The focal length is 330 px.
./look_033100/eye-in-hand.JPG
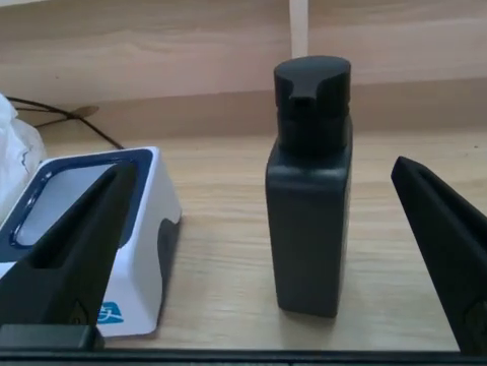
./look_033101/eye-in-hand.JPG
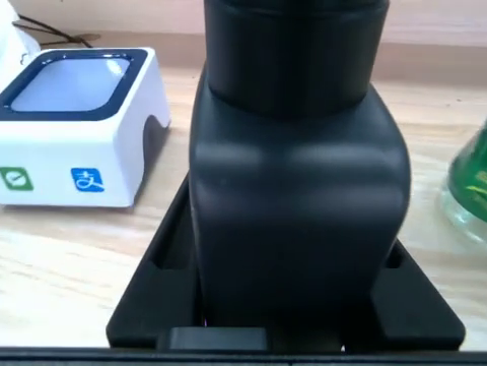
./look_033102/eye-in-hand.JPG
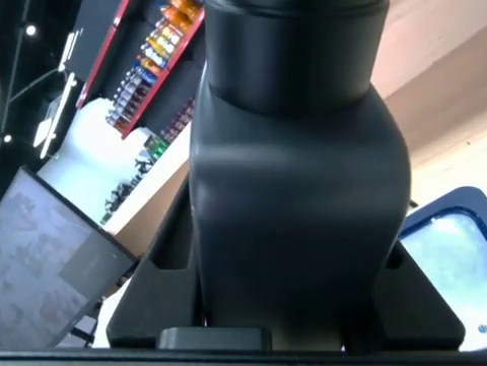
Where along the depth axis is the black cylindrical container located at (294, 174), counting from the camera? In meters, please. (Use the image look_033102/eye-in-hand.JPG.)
0.054 metres
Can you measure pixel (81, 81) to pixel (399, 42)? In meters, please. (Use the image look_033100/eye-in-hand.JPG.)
0.454 metres
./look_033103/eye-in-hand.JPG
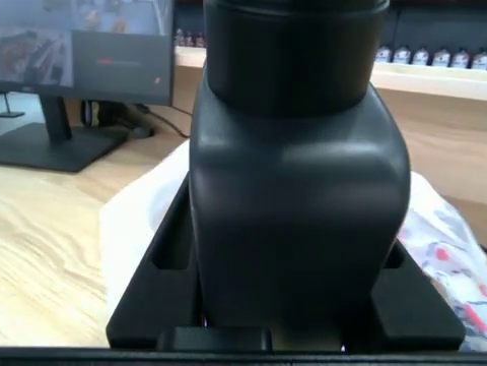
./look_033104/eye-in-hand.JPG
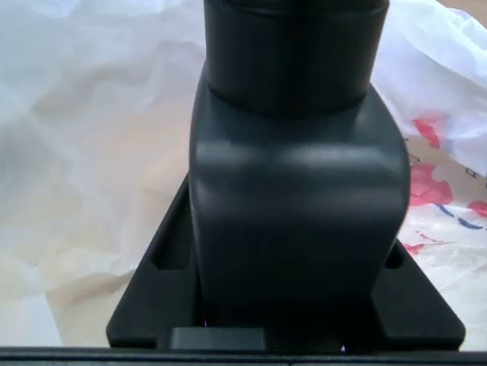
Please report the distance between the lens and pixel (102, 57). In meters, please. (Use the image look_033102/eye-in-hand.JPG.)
2.130 metres
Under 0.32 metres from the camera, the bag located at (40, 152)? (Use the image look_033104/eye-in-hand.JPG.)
Yep
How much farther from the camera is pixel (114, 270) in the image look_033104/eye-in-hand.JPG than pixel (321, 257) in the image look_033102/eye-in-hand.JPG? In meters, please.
0.096 metres
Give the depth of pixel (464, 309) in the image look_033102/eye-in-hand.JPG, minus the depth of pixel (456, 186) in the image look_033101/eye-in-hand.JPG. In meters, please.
-0.035 metres
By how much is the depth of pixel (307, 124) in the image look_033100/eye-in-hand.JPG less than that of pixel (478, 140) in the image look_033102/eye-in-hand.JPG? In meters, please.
0.150 metres
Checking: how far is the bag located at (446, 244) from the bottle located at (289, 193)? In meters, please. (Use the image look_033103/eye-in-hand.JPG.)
0.316 metres
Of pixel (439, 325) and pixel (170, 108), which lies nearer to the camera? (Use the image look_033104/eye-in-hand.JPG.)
Pixel (439, 325)
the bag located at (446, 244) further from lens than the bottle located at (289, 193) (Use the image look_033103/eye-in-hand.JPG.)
Yep
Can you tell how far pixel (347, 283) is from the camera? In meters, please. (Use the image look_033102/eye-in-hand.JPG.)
0.067 metres
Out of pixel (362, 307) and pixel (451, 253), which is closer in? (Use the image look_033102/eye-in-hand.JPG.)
Pixel (362, 307)
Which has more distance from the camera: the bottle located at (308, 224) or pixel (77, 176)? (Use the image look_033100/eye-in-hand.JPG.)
Pixel (77, 176)
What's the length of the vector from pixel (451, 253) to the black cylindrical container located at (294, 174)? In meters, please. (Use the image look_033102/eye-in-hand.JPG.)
0.154 metres
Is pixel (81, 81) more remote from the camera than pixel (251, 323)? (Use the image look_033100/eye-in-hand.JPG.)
Yep
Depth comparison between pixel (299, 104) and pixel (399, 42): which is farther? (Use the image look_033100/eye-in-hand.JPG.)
Pixel (399, 42)
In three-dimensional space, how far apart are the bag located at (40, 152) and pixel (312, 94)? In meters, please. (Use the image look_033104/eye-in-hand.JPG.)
0.119 metres
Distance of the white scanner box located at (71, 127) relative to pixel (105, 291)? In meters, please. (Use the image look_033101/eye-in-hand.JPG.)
0.092 metres
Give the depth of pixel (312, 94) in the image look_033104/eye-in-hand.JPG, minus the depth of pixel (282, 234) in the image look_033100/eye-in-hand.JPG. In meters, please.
-0.097 metres
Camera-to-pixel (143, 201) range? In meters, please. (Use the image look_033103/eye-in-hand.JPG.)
0.214 metres
